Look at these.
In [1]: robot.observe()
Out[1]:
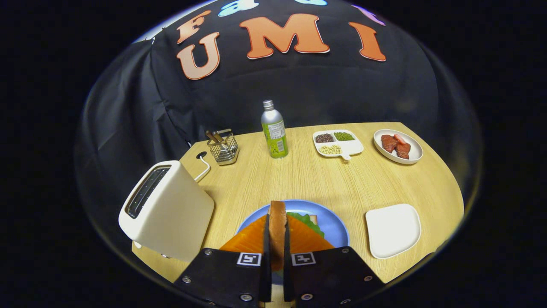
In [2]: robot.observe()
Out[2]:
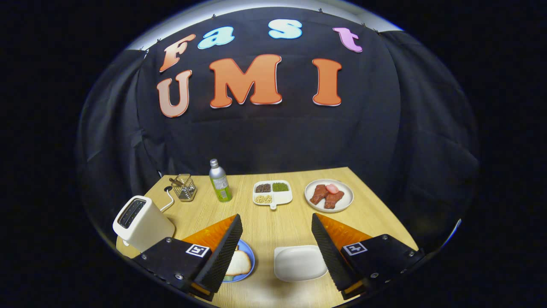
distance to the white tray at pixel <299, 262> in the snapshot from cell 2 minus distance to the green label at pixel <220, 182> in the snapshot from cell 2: -21.1 centimetres
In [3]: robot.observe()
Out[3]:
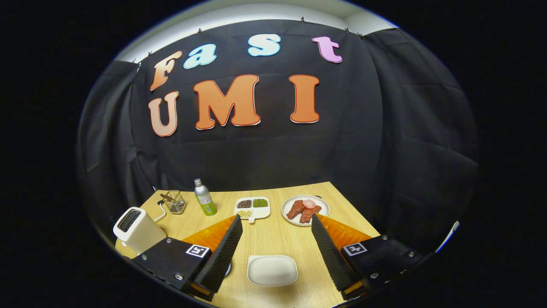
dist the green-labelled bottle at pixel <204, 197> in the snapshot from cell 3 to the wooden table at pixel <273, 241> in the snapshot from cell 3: 33.2 centimetres
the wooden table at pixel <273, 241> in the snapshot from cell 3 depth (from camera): 40.3 centimetres
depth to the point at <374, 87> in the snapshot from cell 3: 62.3 centimetres
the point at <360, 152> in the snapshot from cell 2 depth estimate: 75.2 centimetres
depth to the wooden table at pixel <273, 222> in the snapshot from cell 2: 42.8 centimetres
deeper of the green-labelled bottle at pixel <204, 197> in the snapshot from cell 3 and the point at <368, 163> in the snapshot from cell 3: the point at <368, 163> in the snapshot from cell 3
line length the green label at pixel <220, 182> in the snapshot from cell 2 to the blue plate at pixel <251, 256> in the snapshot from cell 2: 31.6 centimetres
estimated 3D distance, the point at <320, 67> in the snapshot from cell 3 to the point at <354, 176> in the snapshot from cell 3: 80.0 centimetres
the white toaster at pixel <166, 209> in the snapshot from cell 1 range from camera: 16.1 centimetres
